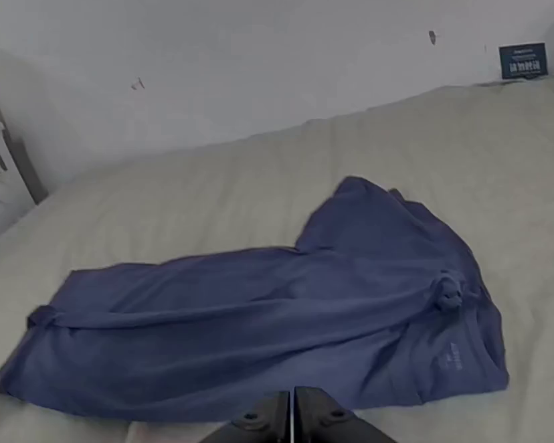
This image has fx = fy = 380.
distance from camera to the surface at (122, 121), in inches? Roughly 51.3 inches.
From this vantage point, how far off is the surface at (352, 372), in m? The depth is 0.325 meters.
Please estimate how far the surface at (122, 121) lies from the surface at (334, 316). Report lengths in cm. Best guess: 120.8 centimeters.
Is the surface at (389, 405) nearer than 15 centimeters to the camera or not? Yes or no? No
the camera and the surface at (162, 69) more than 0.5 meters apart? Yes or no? Yes
